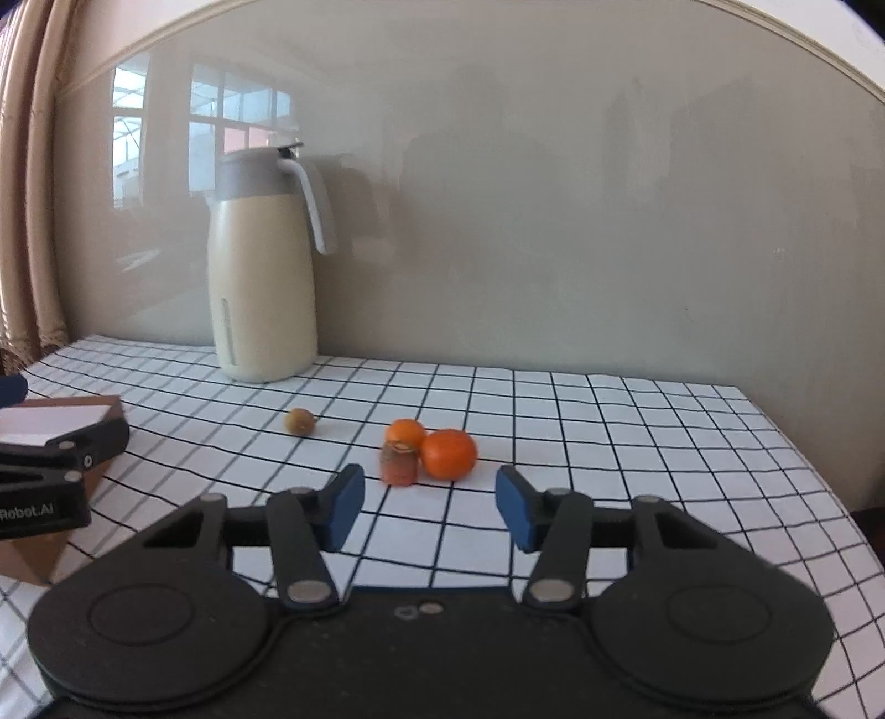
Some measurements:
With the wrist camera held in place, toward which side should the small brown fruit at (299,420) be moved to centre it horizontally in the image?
Right.
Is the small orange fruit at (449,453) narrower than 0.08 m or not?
Yes.
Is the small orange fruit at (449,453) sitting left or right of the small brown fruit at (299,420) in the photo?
Right.
